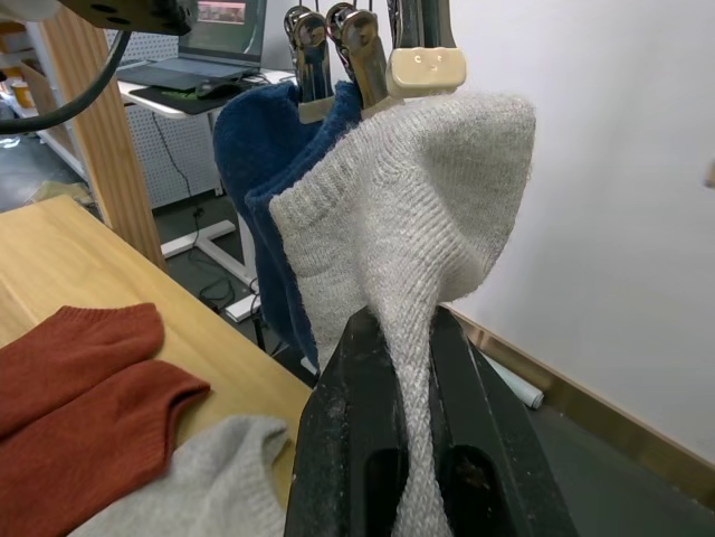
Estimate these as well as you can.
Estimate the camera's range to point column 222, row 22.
116.7 cm
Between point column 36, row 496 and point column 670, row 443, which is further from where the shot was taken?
point column 670, row 443
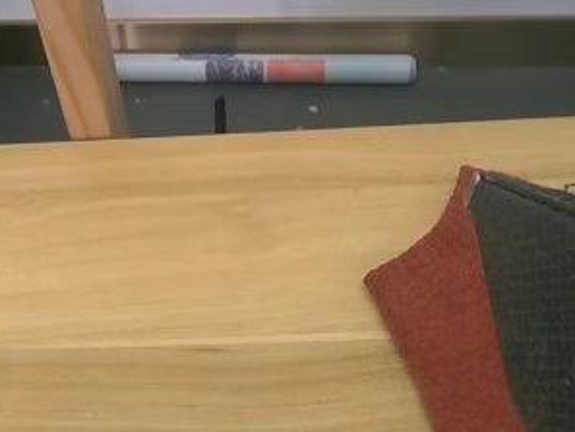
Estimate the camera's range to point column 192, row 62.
119.9 cm
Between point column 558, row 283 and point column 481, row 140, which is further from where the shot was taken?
point column 481, row 140
